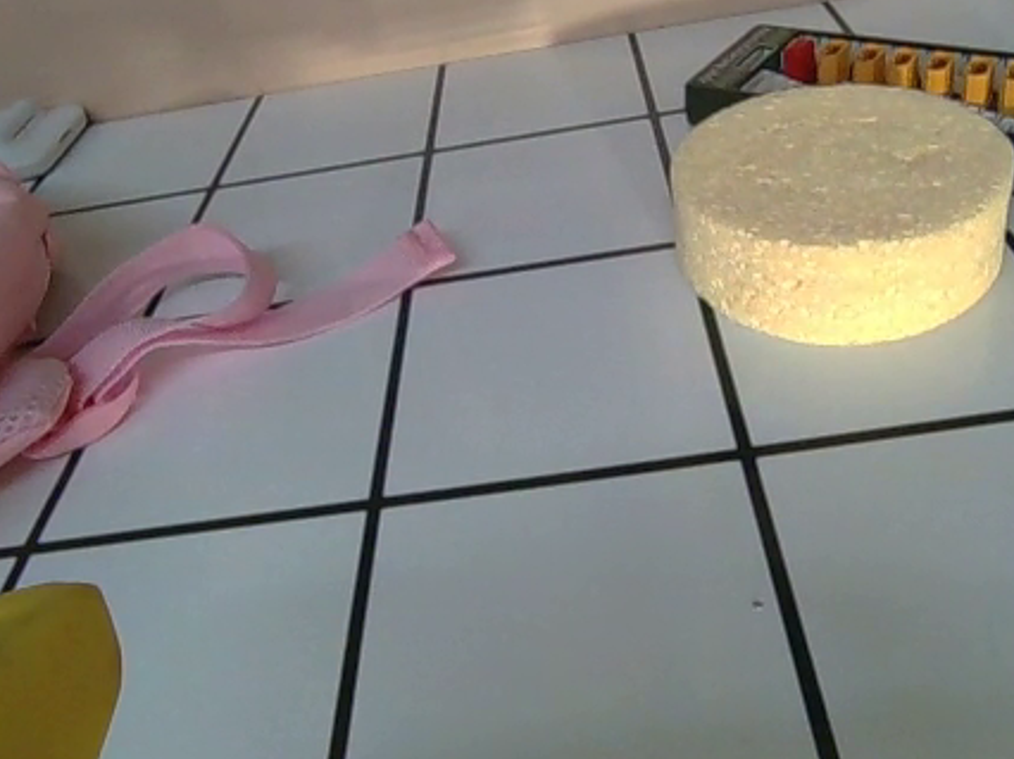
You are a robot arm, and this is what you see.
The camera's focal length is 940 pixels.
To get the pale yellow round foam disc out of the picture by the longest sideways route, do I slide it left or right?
left
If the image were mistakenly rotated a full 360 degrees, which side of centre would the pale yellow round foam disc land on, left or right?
right
